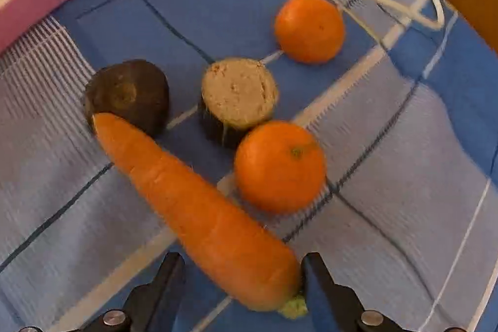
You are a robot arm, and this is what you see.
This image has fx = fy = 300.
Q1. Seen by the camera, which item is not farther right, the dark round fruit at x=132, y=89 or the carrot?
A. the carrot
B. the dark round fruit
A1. B

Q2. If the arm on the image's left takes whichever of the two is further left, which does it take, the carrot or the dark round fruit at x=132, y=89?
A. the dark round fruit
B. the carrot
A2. A

